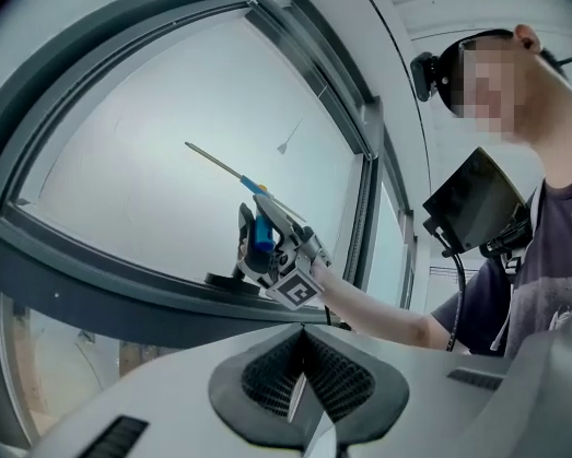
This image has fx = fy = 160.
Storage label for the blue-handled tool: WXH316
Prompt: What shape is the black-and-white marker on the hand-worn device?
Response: The marker is square.

Prompt: Depth estimate for point (210,145), please. Measure in m. A rough figure will do. Format: JSON
Response: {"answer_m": 0.32}

Prompt: What's the distance to point (257,109) from the camera position? Measure in m. A rough figure will do. Format: JSON
Response: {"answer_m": 0.40}

Prompt: Need depth of the spot seen at (259,220) from the camera. Measure in m. A rough figure will do. Format: JSON
Response: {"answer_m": 0.26}

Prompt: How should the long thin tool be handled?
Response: Grip it firmly by its blue part and keep its thin end from scratching or poking anything.

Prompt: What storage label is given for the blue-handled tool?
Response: The storage label for the blue-handled tool is WXH316.

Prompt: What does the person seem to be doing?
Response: The person seems to be holding a long tool up against a window using a device worn on the hand.

